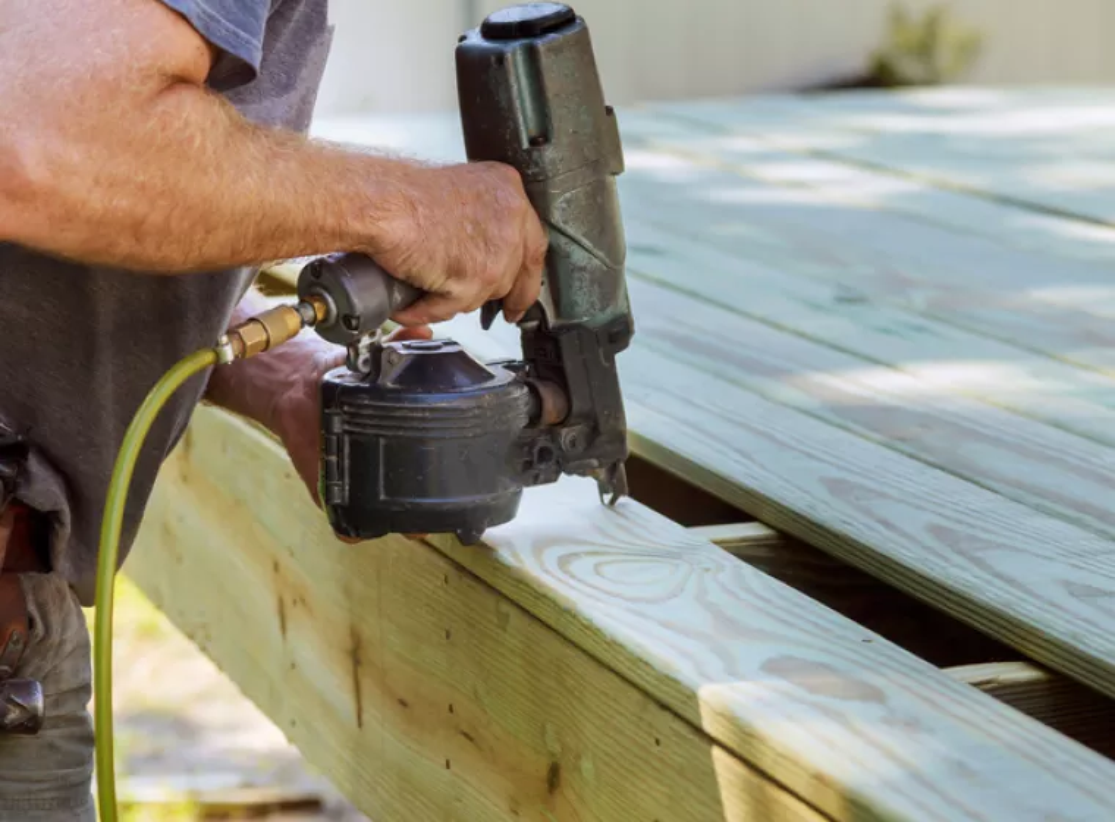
To fit around the black plastic housing at (423, 444), the fingers should spread 0.4 feet.
Along its longest axis, the brass hose fitting at (266, 331) measures 0.2 feet.
The distance between the lens and the brass hose fitting at (266, 331) is 5.3 feet.
